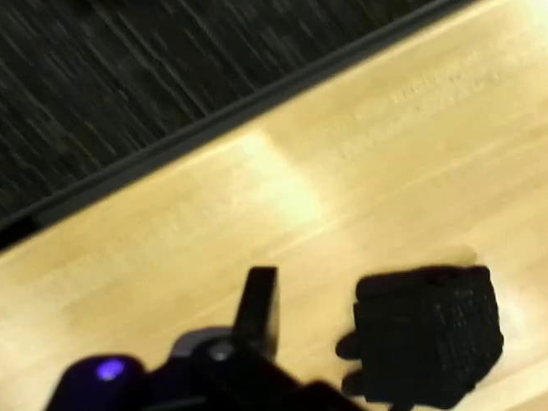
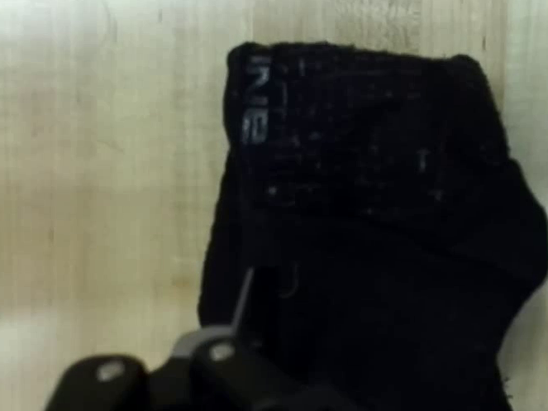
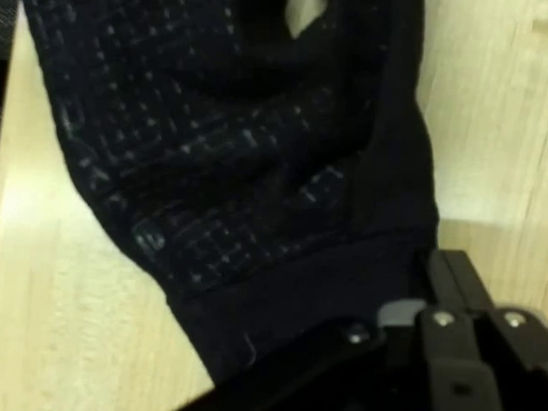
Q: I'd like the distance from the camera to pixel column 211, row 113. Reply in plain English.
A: Pixel column 211, row 113 is at a depth of 17.0 cm.
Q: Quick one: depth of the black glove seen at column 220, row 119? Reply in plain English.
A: The range from the camera to the black glove seen at column 220, row 119 is 17.0 cm.
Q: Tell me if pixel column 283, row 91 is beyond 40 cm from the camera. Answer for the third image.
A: no
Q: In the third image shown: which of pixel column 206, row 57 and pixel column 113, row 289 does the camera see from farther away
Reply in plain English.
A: Between pixel column 113, row 289 and pixel column 206, row 57, the one that lies farther from the camera is pixel column 113, row 289.
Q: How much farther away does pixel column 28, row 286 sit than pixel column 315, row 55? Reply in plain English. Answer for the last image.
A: Pixel column 28, row 286 sits deeper in the scene than pixel column 315, row 55, by 3.7 cm.
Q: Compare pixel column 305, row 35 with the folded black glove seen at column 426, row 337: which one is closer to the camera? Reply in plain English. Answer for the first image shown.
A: Comparing pixel column 305, row 35 and the folded black glove seen at column 426, row 337, the smaller distance from the camera belongs to the folded black glove seen at column 426, row 337.
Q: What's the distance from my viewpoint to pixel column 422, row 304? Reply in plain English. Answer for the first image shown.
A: From the lens, pixel column 422, row 304 is about 40.4 cm away.
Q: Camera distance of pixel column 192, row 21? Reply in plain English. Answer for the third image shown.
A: Pixel column 192, row 21 appears at a camera distance of 16.5 cm.
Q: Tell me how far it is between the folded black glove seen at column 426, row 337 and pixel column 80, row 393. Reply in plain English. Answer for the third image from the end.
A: Pixel column 80, row 393 lies at a distance from the folded black glove seen at column 426, row 337 of about 33.8 cm.
